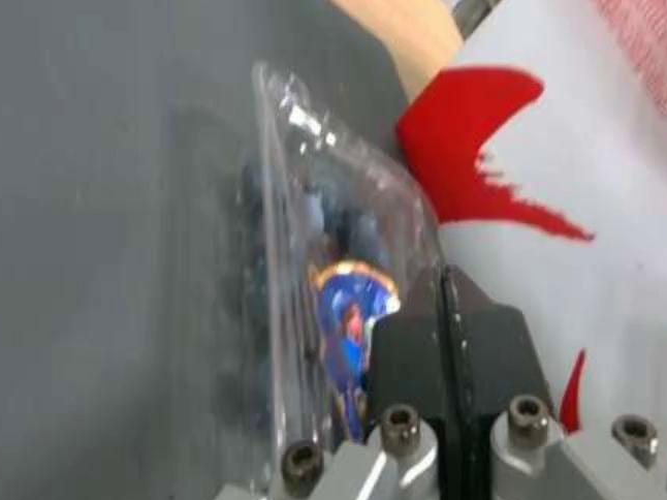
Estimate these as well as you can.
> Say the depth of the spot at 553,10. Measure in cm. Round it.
Approximately 28 cm.
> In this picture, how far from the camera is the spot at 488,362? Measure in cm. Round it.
Approximately 11 cm.
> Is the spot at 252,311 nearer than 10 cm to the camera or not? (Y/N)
N.
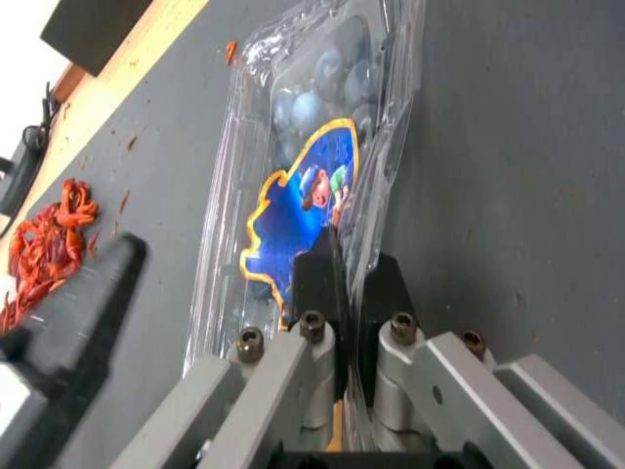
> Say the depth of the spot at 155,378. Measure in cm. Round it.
Approximately 20 cm.
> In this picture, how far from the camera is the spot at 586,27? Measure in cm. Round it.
Approximately 11 cm.
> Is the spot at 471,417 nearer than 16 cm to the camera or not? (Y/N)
Y.
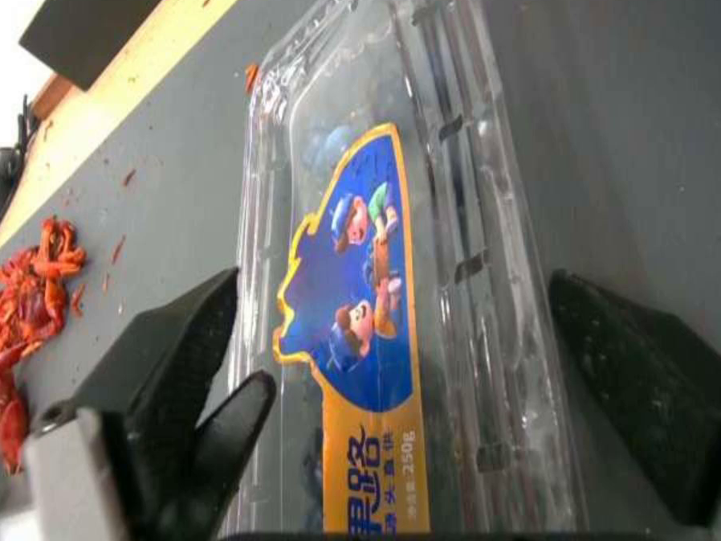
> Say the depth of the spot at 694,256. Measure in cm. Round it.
Approximately 10 cm.
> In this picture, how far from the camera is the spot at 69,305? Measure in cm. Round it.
Approximately 33 cm.
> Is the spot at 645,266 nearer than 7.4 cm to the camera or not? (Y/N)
N.
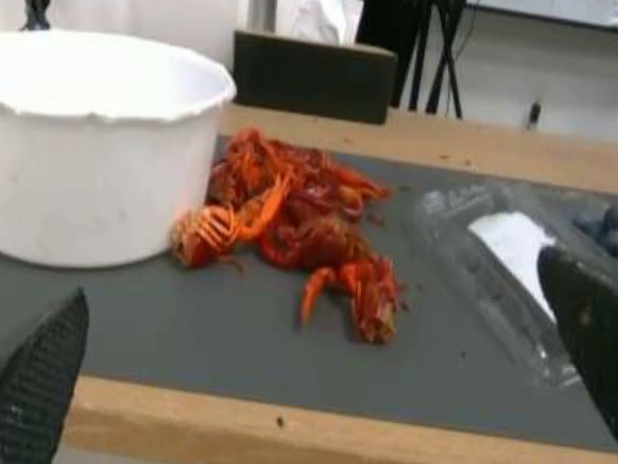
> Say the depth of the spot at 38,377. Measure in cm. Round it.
Approximately 9 cm.
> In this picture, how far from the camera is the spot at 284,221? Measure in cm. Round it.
Approximately 44 cm.
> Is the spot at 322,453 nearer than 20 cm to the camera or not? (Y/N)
N.
